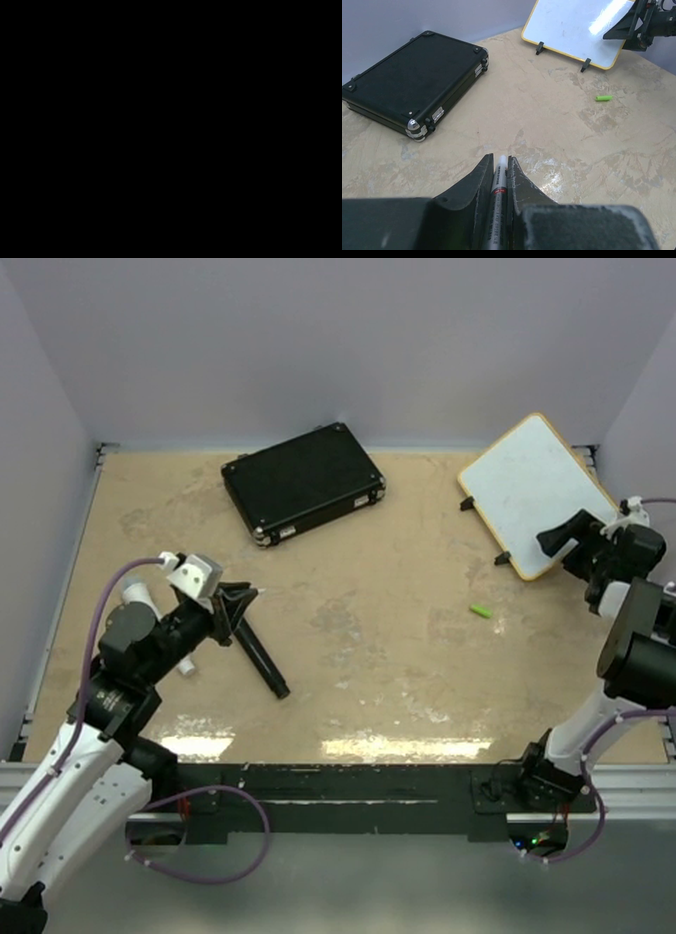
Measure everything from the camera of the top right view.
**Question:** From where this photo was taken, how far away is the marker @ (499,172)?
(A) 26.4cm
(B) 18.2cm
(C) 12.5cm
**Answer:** (C)

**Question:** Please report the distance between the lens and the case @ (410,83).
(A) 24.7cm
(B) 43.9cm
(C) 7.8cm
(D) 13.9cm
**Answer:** (B)

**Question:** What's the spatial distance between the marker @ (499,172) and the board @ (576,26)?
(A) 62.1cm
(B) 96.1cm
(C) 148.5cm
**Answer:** (A)

